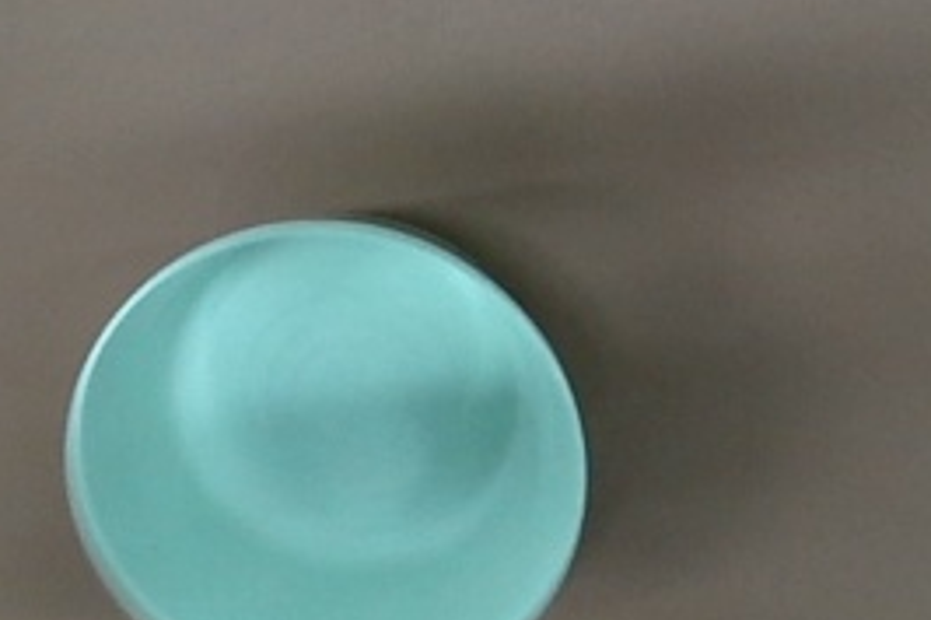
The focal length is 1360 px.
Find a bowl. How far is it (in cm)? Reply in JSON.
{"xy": [327, 464], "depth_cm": 36.1}
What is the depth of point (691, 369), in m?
0.345
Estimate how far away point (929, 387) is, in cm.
34.2
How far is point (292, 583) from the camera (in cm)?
35.6
